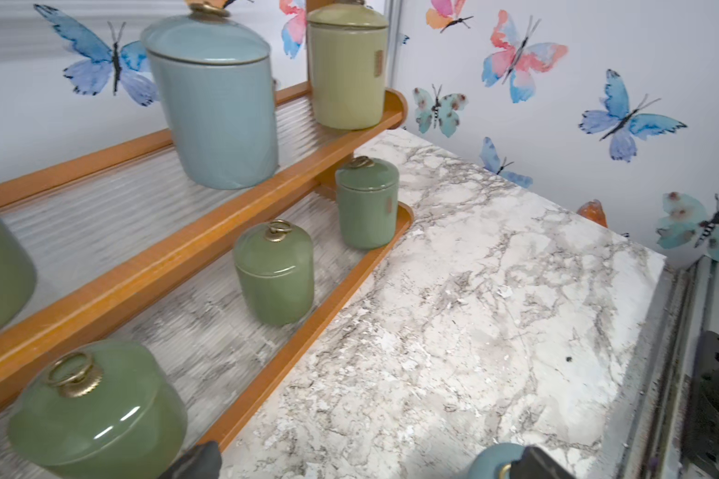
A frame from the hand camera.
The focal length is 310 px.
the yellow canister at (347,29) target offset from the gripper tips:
Left 0.013 meters, up 0.148 meters, forward 0.272 meters.
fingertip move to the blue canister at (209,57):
Left 0.093 meters, up 0.116 meters, forward 0.163 meters.
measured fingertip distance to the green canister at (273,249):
0.221 meters.
